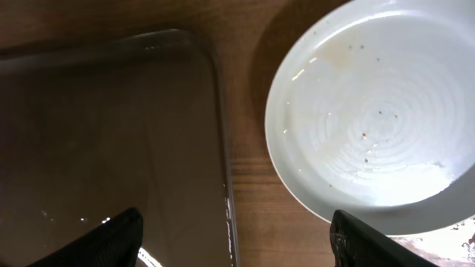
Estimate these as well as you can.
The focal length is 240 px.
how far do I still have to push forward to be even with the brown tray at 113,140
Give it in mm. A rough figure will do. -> 174
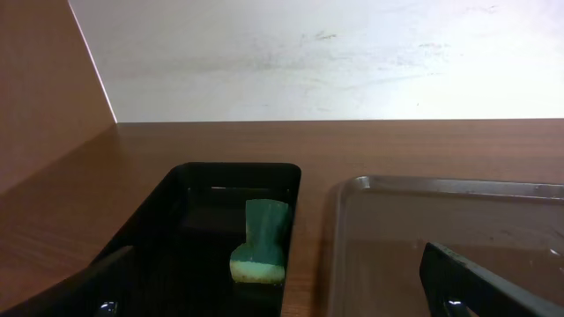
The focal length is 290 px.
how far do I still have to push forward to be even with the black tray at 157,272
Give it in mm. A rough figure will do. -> 150
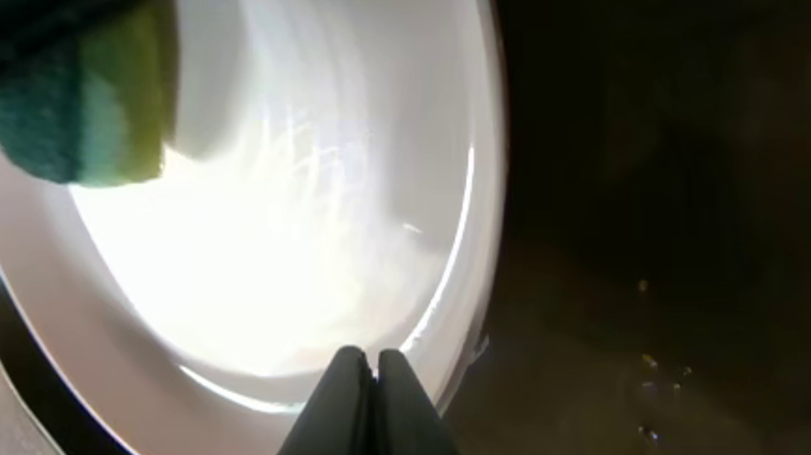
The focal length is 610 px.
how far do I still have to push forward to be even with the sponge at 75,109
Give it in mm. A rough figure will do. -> 54
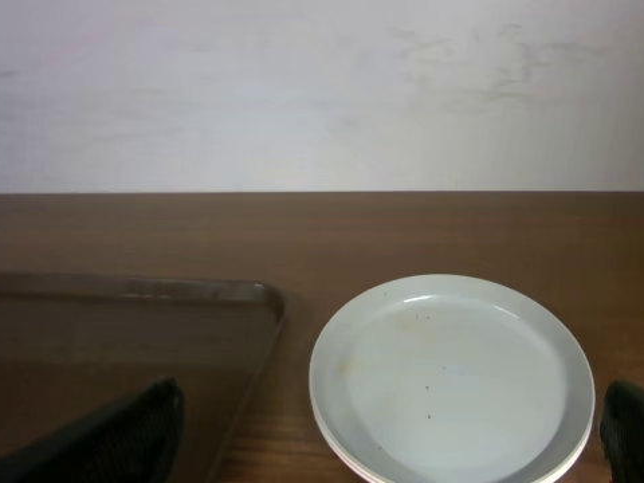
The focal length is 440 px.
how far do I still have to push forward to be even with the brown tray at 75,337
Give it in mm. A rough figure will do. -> 223
